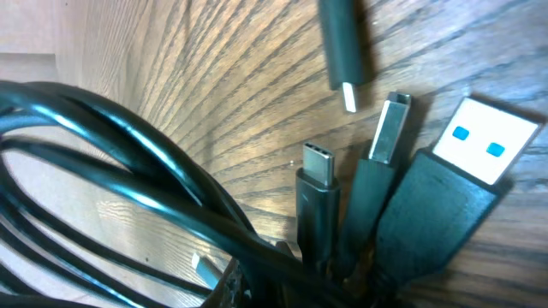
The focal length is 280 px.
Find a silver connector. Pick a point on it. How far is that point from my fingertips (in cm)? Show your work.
Where the fingertips would meet: at (271, 254), depth: about 9.5 cm
Silver connector: at (396, 106), depth: about 6.1 cm
Forward = object depth - fingertip depth = 6.1 - 9.5 = -3.4 cm
Right of the fingertips: about 2.8 cm
Down from the fingertips: about -4.5 cm
Straight-line distance = sqrt(forward^2 + right^2 + down^2) = sqrt((-3.4)^2 + 2.8^2 + (-4.5)^2) = 6.3 cm
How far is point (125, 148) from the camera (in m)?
0.06
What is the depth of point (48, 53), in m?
0.68
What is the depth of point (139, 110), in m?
0.23
